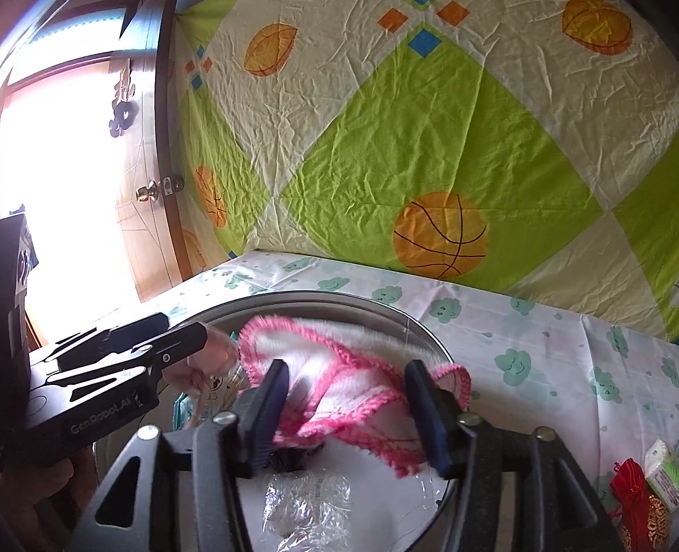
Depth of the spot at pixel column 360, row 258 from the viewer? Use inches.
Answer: roughly 19.1 inches
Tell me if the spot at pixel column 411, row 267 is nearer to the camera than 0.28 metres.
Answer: no
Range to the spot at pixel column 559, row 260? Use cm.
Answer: roughly 29.5 centimetres
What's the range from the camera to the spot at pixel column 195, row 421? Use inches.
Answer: roughly 6.0 inches
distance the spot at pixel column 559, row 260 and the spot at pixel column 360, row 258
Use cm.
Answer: roughly 33.7 centimetres
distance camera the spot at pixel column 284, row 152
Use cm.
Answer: roughly 45.6 centimetres
